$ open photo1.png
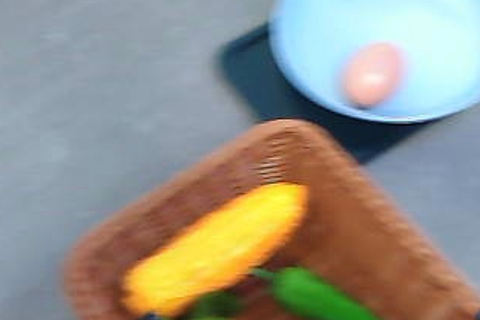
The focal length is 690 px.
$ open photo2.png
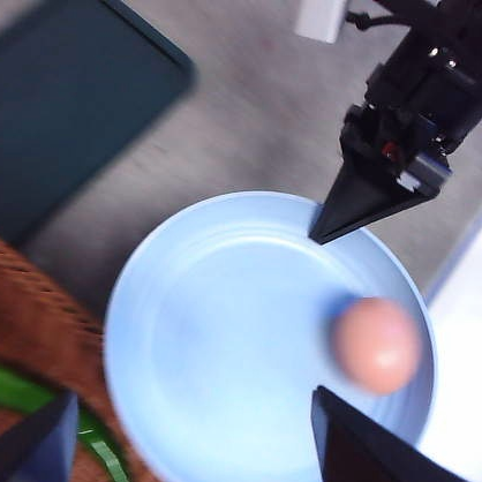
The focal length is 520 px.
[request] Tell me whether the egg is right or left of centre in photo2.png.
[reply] right
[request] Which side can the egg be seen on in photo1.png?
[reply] right
